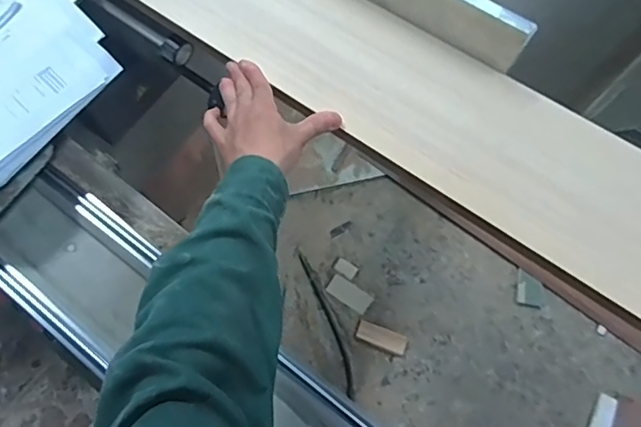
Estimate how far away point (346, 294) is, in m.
1.348
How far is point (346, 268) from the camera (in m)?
1.384
